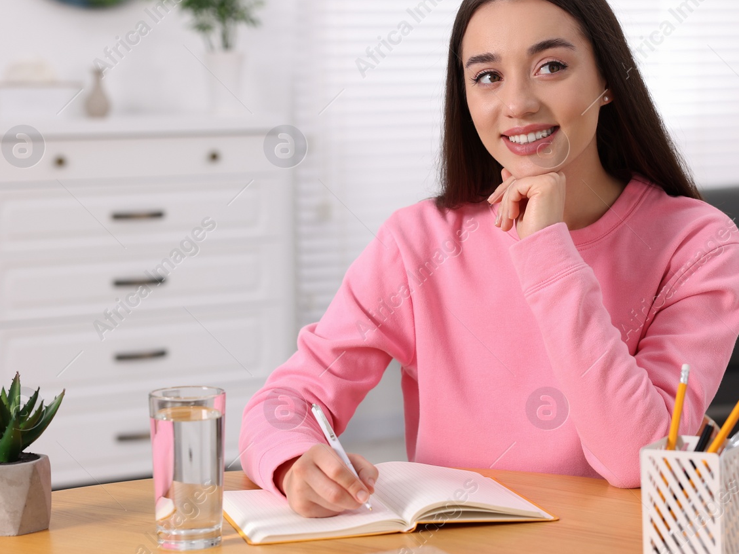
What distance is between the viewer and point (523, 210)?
1.49 meters

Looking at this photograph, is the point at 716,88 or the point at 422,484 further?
the point at 716,88

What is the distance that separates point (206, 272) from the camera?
3546 millimetres

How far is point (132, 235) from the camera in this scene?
3.44 metres

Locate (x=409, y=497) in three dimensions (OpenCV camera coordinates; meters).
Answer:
(0.04, 0.24, 1.18)

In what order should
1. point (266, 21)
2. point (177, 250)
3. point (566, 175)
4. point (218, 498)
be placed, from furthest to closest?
point (266, 21)
point (177, 250)
point (566, 175)
point (218, 498)

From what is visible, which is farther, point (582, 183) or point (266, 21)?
point (266, 21)

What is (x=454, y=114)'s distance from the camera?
170cm

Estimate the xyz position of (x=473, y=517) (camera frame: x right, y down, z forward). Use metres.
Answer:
(0.11, 0.25, 1.13)

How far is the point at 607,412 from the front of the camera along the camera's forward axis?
4.26 ft

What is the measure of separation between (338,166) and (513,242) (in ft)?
8.98

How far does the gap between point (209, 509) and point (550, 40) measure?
82 cm

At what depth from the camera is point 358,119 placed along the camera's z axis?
4.20m

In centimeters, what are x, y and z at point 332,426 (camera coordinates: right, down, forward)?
(-5, 21, 152)

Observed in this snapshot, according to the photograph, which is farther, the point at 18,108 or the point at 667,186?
the point at 18,108

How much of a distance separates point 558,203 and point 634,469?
356 mm

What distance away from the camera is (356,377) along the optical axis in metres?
1.55

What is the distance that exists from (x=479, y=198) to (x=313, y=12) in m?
2.63

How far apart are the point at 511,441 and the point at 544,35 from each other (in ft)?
1.87

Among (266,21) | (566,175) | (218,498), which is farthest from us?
(266,21)

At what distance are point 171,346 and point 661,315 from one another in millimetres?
2300

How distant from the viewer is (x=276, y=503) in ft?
4.02

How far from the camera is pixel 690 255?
1.51 metres
